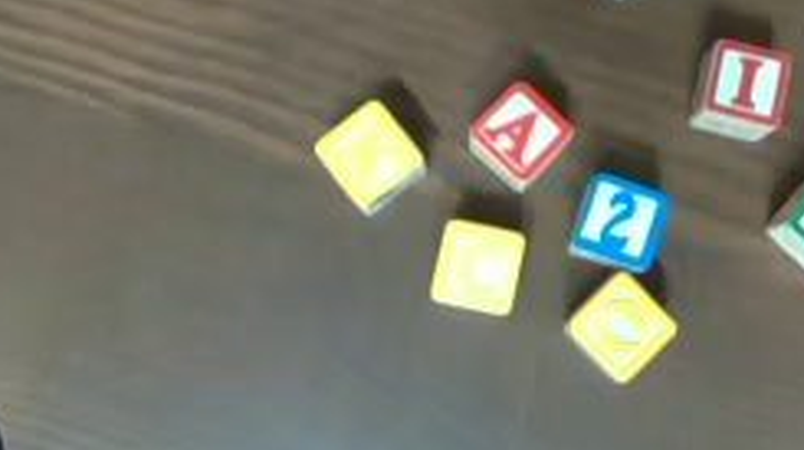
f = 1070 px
the yellow block located at (621, 326) depth (from camera) (m)	0.39
the yellow block located at (621, 326) span across (m)	0.03
